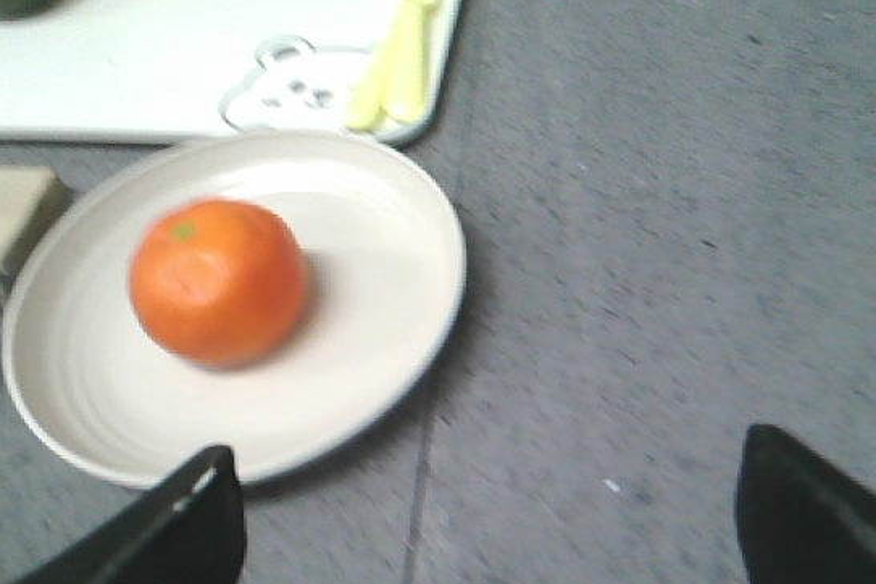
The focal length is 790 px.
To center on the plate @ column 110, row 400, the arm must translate left.
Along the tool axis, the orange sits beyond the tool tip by 7.8 inches.
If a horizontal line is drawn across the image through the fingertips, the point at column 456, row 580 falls below it.
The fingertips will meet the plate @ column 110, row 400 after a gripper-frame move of 6.3 inches left, 3.7 inches down and 7.8 inches forward.
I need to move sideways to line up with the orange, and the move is 4.2 inches left.
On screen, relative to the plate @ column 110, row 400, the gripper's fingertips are lower.
